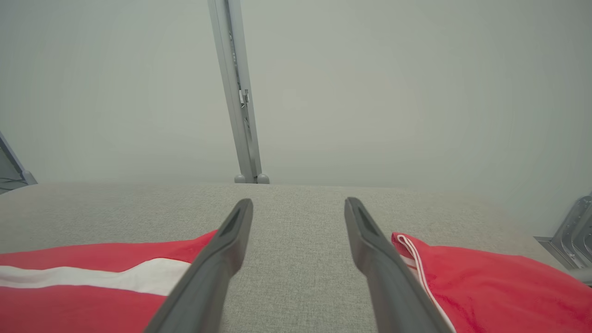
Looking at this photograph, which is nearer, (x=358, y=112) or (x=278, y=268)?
(x=278, y=268)

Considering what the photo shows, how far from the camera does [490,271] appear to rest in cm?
22.4

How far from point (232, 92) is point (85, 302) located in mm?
544

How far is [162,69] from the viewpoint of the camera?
613 millimetres

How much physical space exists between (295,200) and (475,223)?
0.27 meters

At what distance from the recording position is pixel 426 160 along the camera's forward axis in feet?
2.03

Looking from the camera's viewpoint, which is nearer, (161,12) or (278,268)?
(278,268)

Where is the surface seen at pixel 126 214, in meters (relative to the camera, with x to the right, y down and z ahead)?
(-0.272, 0.078, 0.361)

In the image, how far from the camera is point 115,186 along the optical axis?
47.1cm

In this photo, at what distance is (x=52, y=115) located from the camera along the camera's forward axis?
0.72 metres

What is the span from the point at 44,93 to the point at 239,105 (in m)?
0.66

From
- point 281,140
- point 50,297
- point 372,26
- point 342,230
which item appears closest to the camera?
point 50,297

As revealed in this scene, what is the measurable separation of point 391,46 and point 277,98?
0.30 meters

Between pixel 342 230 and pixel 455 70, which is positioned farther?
pixel 455 70

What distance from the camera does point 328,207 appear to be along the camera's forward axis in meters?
0.36

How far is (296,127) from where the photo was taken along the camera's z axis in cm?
64.4

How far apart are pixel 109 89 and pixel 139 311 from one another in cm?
72.5

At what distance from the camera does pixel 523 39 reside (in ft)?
1.49

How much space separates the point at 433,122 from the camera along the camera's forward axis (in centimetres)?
57.2

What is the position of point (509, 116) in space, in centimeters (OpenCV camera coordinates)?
(51.9, -11.9, 52.9)

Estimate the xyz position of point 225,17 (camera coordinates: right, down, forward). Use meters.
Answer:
(-0.171, -0.363, 0.549)

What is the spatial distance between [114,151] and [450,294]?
951mm

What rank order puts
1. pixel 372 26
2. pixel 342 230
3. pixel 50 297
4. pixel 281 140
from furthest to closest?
pixel 281 140
pixel 372 26
pixel 342 230
pixel 50 297
